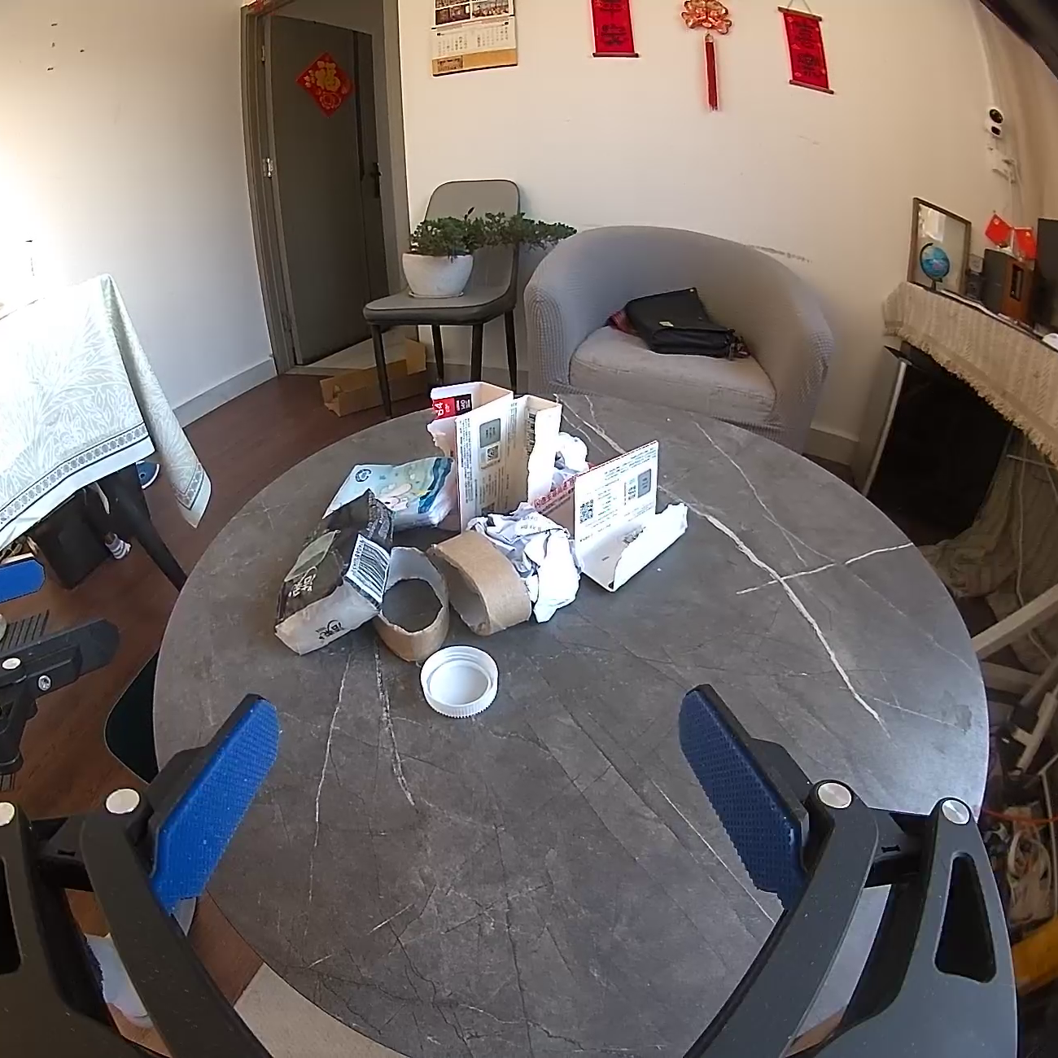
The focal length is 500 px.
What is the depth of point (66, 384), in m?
0.484
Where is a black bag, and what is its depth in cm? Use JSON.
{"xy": [674, 325], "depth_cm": 111.9}
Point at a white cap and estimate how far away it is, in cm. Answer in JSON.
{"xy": [457, 677], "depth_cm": 20.5}
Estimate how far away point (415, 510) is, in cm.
26.1
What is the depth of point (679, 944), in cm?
11.2
